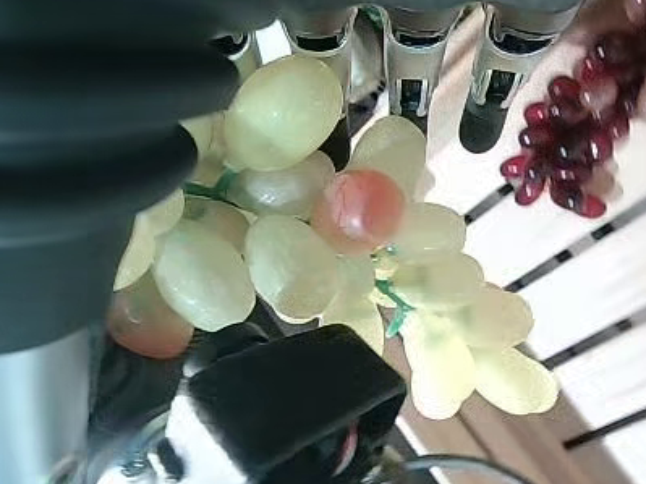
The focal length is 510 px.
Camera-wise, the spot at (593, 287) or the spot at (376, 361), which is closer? the spot at (376, 361)
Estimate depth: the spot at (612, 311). Depth: 38.7 centimetres.
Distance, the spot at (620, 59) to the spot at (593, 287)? ~16.8 centimetres
